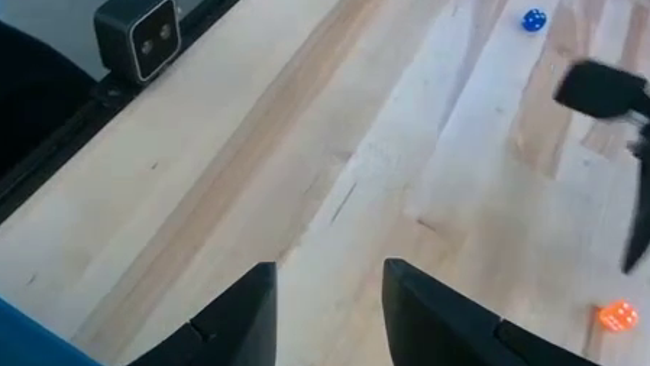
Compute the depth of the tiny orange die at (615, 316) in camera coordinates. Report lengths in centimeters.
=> 29.8
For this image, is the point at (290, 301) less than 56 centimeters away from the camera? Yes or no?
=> yes
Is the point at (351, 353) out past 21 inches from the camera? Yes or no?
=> no
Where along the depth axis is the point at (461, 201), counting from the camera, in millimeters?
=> 321
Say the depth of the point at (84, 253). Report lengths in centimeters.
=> 24.4
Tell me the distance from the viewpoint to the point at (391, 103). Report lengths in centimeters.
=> 35.5
